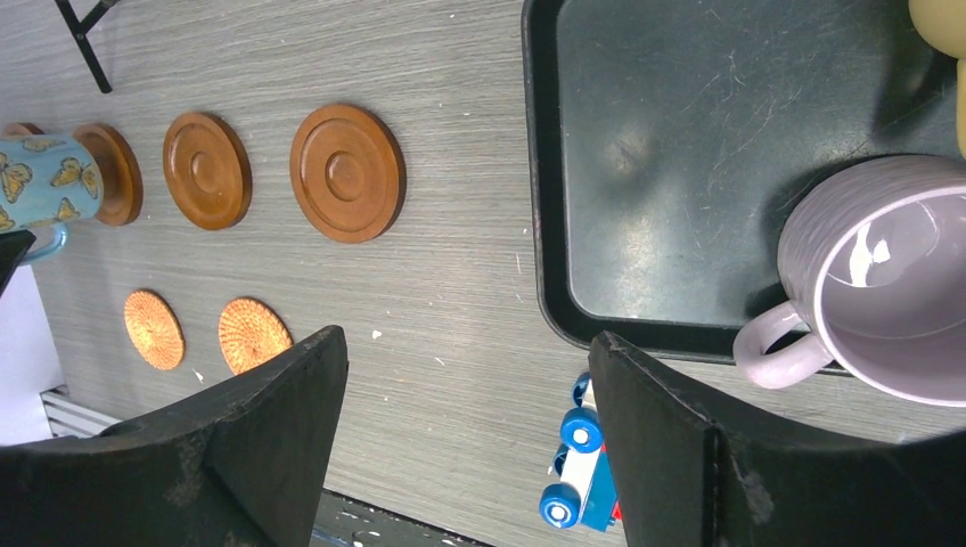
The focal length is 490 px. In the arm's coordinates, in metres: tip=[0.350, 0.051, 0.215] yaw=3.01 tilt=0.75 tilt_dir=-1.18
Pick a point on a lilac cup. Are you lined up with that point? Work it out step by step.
Lilac cup: pixel (890, 275)
Going straight down, the gripper lands at: (599, 240)
Offset right in the picture ≈ 0.157 m
Offset up in the picture ≈ -0.007 m
Picture right, in the arm's axes = (cos(yaw), sin(yaw)) = (cos(3.01), sin(3.01)) = (-0.991, 0.131)
Picture up, in the arm's axes = (-sin(yaw), cos(yaw)) = (-0.131, -0.991)
Move = offset right × picture right + offset up × picture up = 0.157 × (-0.991, 0.131) + (-0.007) × (-0.131, -0.991) = (-0.155, 0.028) m
Goal = tip + move = (0.350, 0.051) + (-0.155, 0.028) = (0.195, 0.079) m
Length of the move = √((-0.155)² + 0.028²) = 0.158 m
Lined up (within 0.02 m)? 0.158 ≥ 0.02, so no
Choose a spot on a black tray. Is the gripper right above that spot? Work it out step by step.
Black tray: pixel (661, 171)
Going straight down, the gripper lands at: (599, 240)
Offset right in the picture ≈ 0.035 m
Offset up in the picture ≈ 0.046 m
Picture right, in the arm's axes = (cos(yaw), sin(yaw)) = (cos(3.01), sin(3.01)) = (-0.991, 0.131)
Picture up, in the arm's axes = (-sin(yaw), cos(yaw)) = (-0.131, -0.991)
Move = offset right × picture right + offset up × picture up = 0.035 × (-0.991, 0.131) + 0.046 × (-0.131, -0.991) = (-0.041, -0.041) m
Goal = tip + move = (0.350, 0.051) + (-0.041, -0.041) = (0.309, 0.010) m
Length of the move = √((-0.041)² + (-0.041)²) = 0.058 m
Lined up (within 0.02 m)? 0.058 ≥ 0.02, so no
